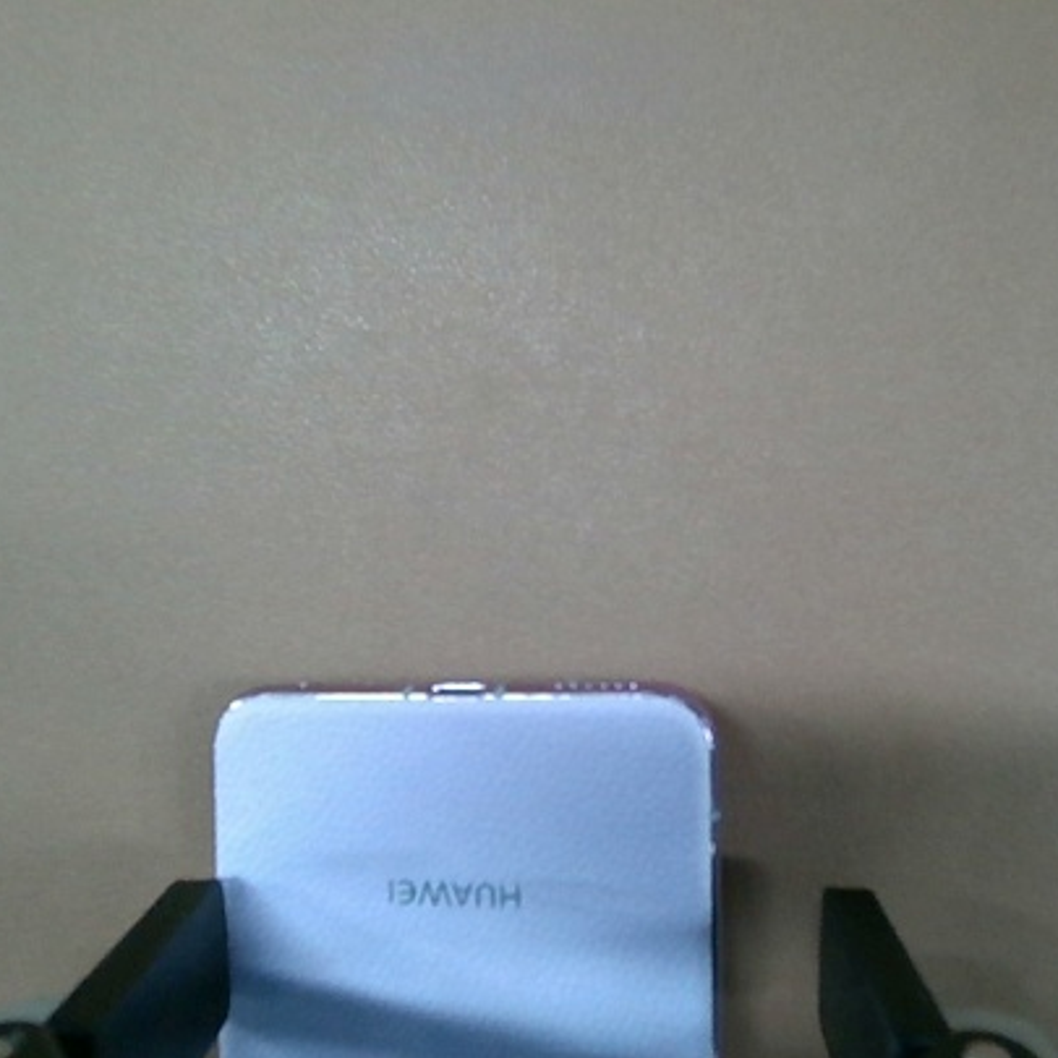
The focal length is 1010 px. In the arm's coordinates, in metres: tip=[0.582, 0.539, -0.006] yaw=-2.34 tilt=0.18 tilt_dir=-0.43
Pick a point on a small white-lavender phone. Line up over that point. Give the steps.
Small white-lavender phone: at (463, 933)
Going straight down, the gripper lands at: (533, 912)
Error right in the picture ≈ -0.008 m
Error up in the picture ≈ 0.004 m
Picture right, in the arm's axes = (cos(yaw), sin(yaw)) = (cos(-2.34), sin(-2.34)) = (-0.696, -0.718)
Picture up, in the arm's axes = (-sin(yaw), cos(yaw)) = (0.718, -0.696)
Move = error right × picture right + error up × picture up = -0.008 × (-0.696, -0.718) + 0.004 × (0.718, -0.696) = (0.008, 0.003) m
New position = tip + move = (0.582, 0.539) + (0.008, 0.003) = (0.590, 0.542) m
Length of the move = √(0.008² + 0.003²) = 0.009 m
Lined up before the move (within 0.02 m)? 0.009 < 0.02, so yes
